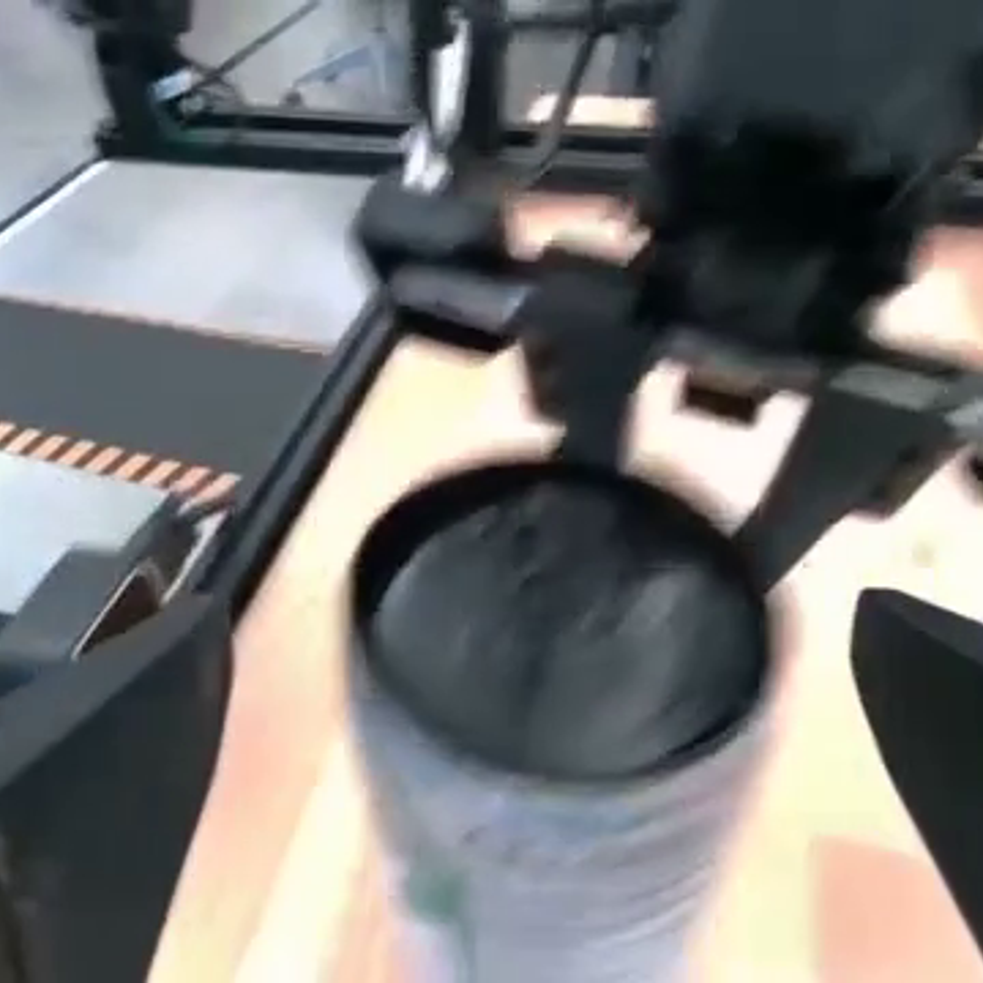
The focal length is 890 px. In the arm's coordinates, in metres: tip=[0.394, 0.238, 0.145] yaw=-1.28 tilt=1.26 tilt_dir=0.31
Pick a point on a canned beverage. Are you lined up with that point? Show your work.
Canned beverage: pixel (558, 733)
Going straight down, the gripper lands at: (534, 636)
Offset right in the picture ≈ 0.002 m
Offset up in the picture ≈ -0.015 m
Picture right, in the arm's axes = (cos(yaw), sin(yaw)) = (cos(-1.28), sin(-1.28)) = (0.287, -0.958)
Picture up, in the arm's axes = (-sin(yaw), cos(yaw)) = (0.958, 0.287)
Move = offset right × picture right + offset up × picture up = 0.002 × (0.287, -0.958) + (-0.015) × (0.958, 0.287) = (-0.014, -0.006) m
Target = tip + move = (0.394, 0.238) + (-0.014, -0.006) = (0.380, 0.232) m
Length of the move = √((-0.014)² + (-0.006)²) = 0.015 m
Lined up (within 0.02 m)? 0.015 < 0.02, so yes
